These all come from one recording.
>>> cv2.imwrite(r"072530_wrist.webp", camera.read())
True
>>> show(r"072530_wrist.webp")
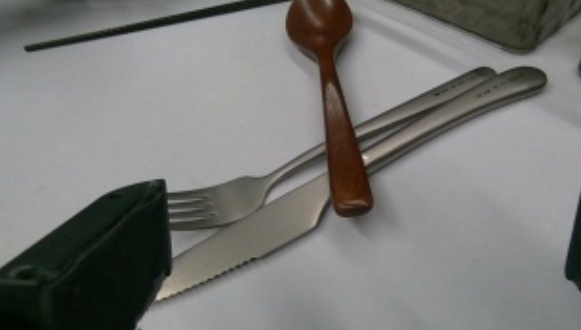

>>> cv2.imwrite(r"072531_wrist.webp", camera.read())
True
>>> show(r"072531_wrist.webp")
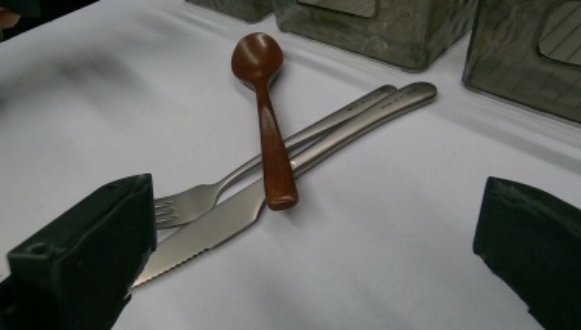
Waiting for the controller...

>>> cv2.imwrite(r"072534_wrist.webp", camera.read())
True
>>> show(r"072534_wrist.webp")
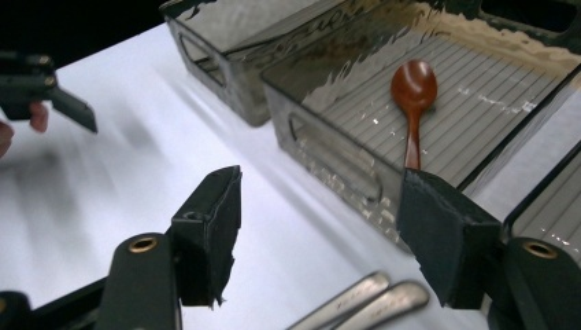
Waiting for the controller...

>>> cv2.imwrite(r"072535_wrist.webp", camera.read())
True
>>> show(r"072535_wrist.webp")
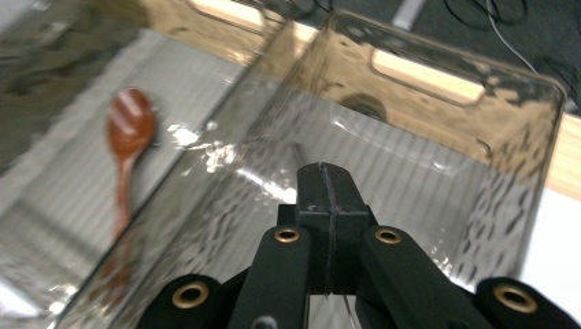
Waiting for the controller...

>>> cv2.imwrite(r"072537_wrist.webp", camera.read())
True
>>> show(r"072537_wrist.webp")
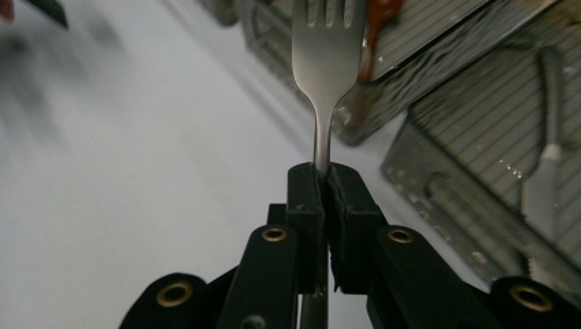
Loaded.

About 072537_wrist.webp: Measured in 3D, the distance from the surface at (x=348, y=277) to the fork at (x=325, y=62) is 61 millimeters.
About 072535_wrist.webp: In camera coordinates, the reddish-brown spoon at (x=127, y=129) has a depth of 248 millimeters.
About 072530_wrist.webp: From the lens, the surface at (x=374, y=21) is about 260 millimeters away.
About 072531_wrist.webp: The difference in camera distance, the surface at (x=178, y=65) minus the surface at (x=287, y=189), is 141 millimeters.
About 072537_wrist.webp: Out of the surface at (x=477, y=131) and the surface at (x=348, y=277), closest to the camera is the surface at (x=348, y=277).
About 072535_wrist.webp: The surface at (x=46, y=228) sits 236 millimeters from the camera.
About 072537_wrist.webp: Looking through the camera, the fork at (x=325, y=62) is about 90 millimeters away.
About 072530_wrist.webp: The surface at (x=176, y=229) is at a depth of 185 millimeters.
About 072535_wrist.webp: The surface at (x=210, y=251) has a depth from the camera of 217 millimeters.
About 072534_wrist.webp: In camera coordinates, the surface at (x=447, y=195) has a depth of 77 millimeters.
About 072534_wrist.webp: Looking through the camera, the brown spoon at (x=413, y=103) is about 267 millimeters away.
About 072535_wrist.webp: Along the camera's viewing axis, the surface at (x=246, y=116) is 219 millimeters out.
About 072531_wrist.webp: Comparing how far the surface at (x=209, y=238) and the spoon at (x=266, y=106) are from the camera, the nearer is the surface at (x=209, y=238).
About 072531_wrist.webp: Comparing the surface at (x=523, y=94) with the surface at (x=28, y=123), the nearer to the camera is the surface at (x=523, y=94).
